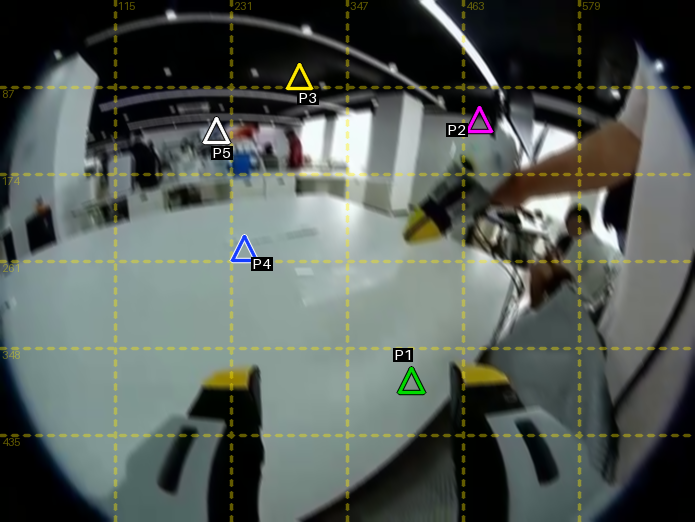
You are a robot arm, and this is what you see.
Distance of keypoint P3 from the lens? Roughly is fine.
347 centimeters
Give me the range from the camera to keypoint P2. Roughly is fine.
352 centimeters
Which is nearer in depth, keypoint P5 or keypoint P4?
keypoint P4
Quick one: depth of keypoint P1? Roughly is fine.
25 centimeters
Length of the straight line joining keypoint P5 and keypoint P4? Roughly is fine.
685 centimeters
